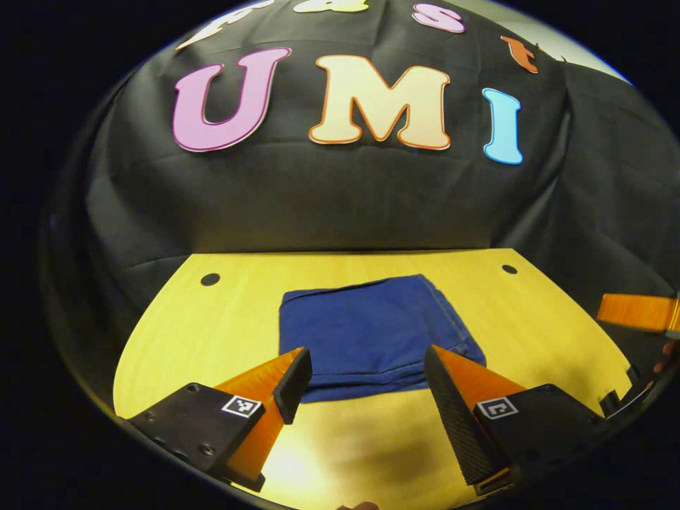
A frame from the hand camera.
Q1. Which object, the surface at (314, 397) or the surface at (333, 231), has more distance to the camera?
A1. The surface at (333, 231).

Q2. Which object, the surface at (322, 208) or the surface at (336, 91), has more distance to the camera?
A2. The surface at (322, 208).

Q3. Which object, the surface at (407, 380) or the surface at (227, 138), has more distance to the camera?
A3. The surface at (227, 138).

